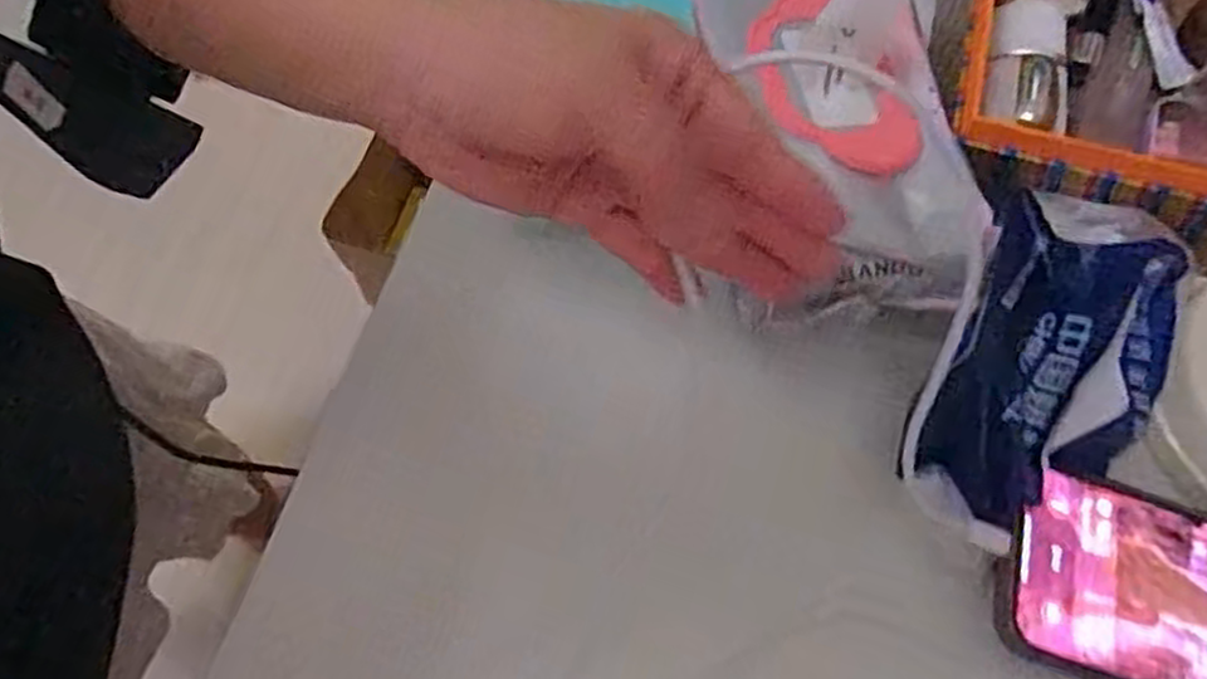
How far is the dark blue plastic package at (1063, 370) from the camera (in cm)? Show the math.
Edges: (1126, 209), (976, 544)
Actual size: about 15.4 cm
Size in the image = sqrt((1126 - 976)^2 + (544 - 209)^2) = 367 px
Focal length: about 860 px
Depth = focal length * actual size / size in the image = 860 * 15.4 / 367 = 36.1 cm
